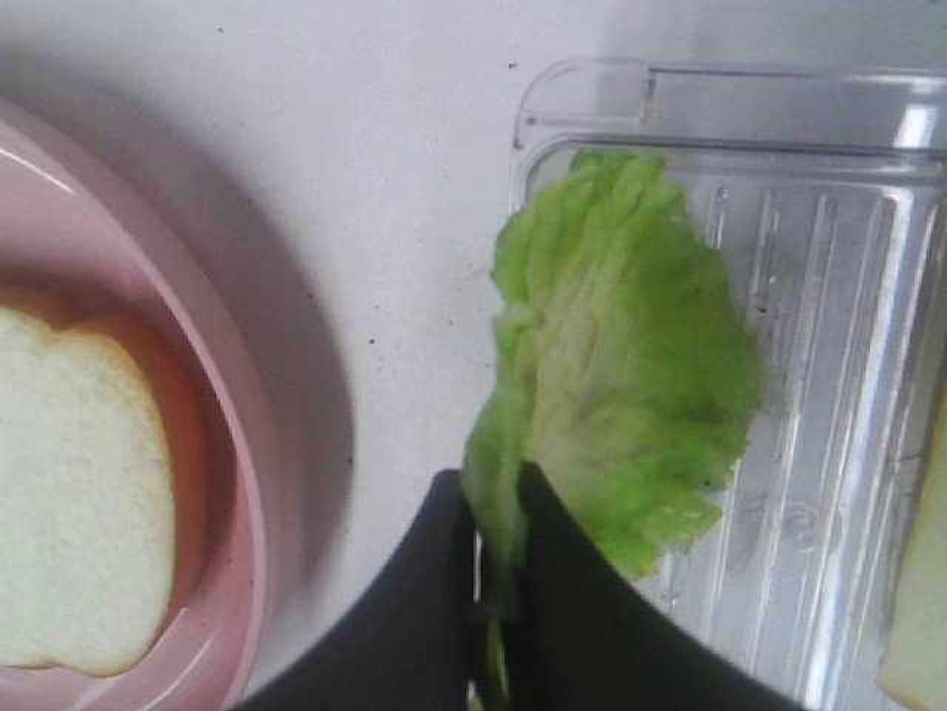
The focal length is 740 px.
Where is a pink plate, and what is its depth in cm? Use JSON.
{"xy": [77, 230], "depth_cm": 18.4}
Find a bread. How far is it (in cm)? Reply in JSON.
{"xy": [104, 458], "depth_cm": 17.7}
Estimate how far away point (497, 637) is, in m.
0.10
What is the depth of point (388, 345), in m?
0.19
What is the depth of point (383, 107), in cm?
17.2
